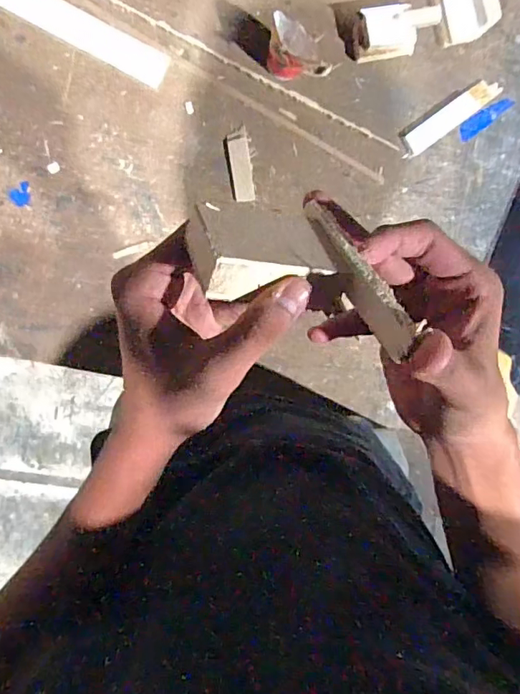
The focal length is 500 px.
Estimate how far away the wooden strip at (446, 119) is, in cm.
62.7
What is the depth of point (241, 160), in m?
0.615
